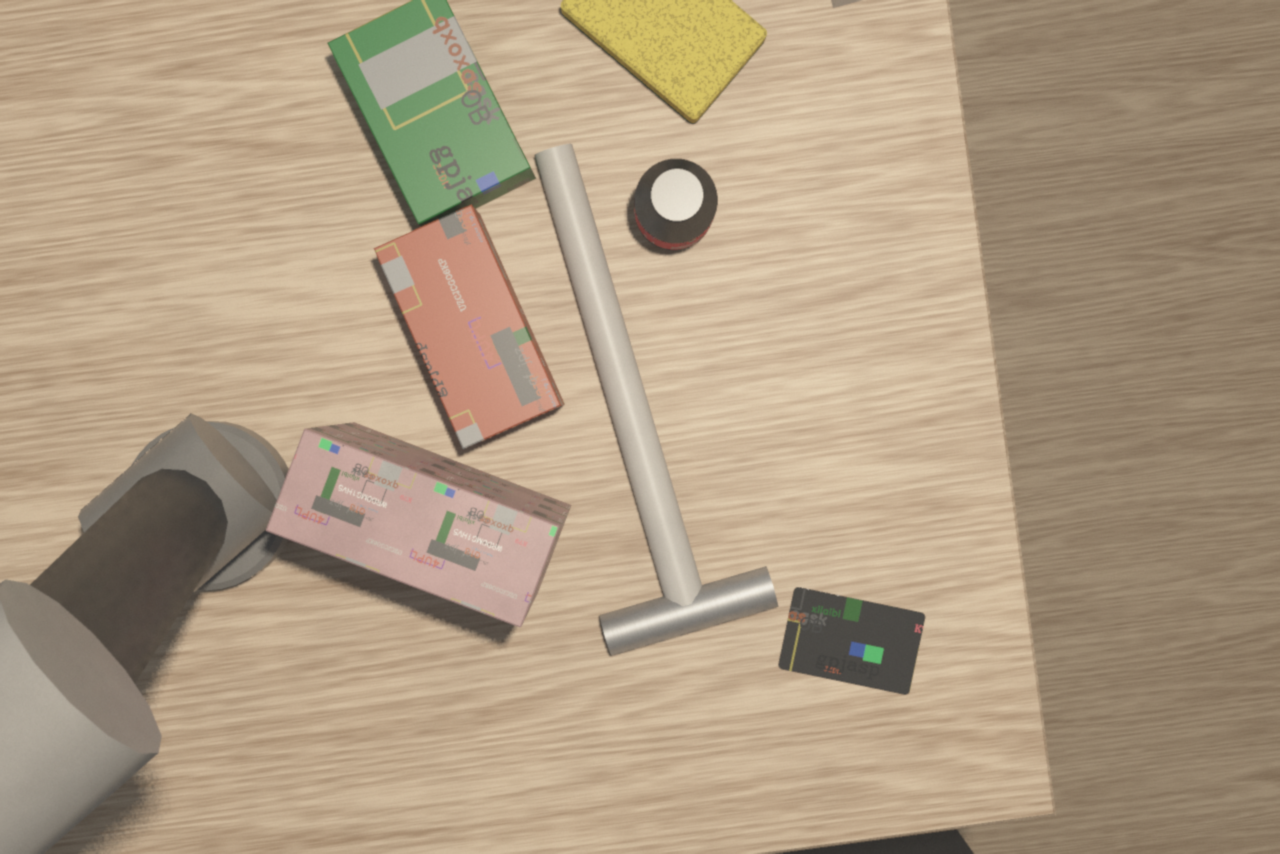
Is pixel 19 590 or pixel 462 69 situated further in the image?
pixel 462 69

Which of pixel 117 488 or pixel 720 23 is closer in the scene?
pixel 117 488

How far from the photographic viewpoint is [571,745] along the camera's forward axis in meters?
1.385

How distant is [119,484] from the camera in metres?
1.259

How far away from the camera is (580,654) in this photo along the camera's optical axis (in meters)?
1.384

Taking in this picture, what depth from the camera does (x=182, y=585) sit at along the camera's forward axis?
3.427 feet

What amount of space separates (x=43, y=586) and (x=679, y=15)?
24.38 inches

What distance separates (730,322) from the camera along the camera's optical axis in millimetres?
1380

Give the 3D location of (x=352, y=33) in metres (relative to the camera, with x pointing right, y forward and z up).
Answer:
(-0.173, 1.305, 0.237)

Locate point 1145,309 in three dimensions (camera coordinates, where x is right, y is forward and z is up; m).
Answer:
(0.512, 2.194, 0.119)

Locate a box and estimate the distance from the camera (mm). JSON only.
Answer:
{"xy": [469, 326], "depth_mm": 1307}

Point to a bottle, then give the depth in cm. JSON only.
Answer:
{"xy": [675, 204], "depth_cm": 125.9}

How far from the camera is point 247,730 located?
1385 millimetres

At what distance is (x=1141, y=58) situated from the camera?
2189 mm

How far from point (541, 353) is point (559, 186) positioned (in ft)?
0.345

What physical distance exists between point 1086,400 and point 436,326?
1.059m

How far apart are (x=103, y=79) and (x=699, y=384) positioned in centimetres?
42.6

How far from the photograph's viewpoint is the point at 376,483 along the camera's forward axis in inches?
46.26

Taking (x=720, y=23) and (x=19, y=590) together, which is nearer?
(x=19, y=590)
